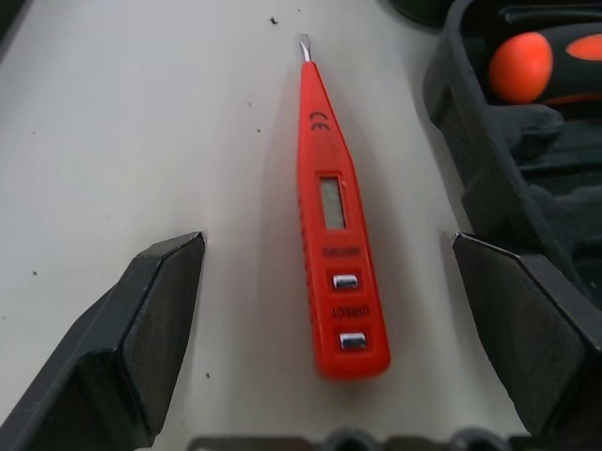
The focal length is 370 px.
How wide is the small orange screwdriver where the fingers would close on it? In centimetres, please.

1.6 centimeters

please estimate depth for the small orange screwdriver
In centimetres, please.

9.9 centimeters

